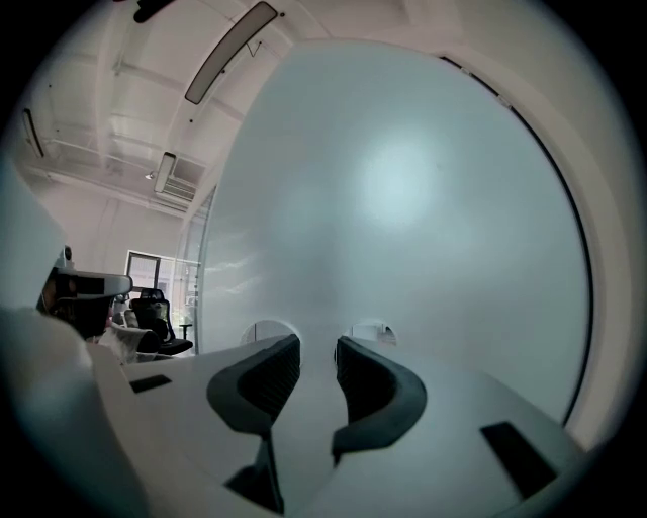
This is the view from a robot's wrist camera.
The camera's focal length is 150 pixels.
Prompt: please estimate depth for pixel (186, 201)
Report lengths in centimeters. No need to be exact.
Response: Close to 269 cm.

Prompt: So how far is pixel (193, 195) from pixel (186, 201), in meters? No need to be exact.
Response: Around 0.23 m.

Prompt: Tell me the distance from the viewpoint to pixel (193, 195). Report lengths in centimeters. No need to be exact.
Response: About 271 cm.

